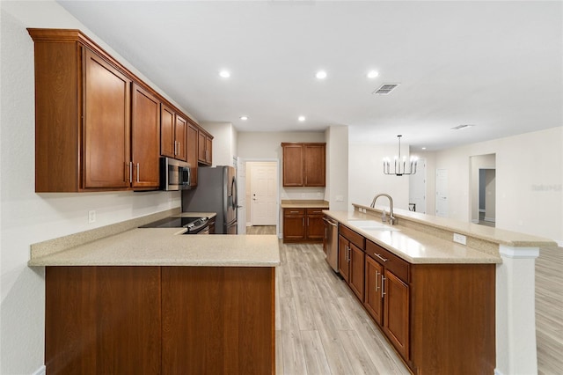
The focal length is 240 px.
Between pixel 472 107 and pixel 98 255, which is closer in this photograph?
pixel 98 255

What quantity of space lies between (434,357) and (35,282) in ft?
8.99

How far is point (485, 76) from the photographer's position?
116 inches

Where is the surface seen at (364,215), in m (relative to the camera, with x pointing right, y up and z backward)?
(1.33, -0.44, -3.91)

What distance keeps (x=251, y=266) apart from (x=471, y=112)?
5.04 m

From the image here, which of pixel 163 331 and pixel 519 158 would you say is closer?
pixel 163 331

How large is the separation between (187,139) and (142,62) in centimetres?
115

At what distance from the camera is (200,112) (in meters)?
4.52

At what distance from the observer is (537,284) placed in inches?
132

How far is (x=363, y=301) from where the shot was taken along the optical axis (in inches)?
103

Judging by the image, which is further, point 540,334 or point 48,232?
point 540,334

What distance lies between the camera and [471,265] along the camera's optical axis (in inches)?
67.4

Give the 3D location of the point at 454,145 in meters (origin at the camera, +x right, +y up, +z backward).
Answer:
(5.89, 1.42, -8.30)

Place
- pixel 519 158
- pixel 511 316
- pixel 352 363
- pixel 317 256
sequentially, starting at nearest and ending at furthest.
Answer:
pixel 511 316 → pixel 352 363 → pixel 317 256 → pixel 519 158

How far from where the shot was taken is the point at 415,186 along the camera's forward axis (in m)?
9.38

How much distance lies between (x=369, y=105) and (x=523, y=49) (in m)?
1.92

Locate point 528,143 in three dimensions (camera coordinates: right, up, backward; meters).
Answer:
(6.30, 1.11, -6.22)

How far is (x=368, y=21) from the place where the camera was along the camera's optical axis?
1.98 metres

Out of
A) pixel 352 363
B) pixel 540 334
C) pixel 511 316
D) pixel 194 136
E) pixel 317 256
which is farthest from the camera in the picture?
pixel 317 256

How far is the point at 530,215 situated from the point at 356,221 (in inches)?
234

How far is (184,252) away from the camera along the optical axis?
1.76m

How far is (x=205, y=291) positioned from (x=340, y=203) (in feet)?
14.5

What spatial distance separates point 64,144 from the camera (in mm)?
1614
